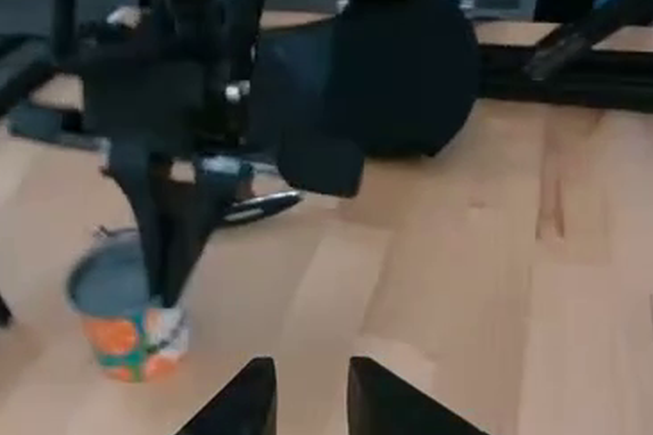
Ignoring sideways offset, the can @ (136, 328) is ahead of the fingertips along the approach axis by 19.1 centimetres.
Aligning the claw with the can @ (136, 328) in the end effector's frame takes 7.6 centimetres left and 7.8 centimetres down.
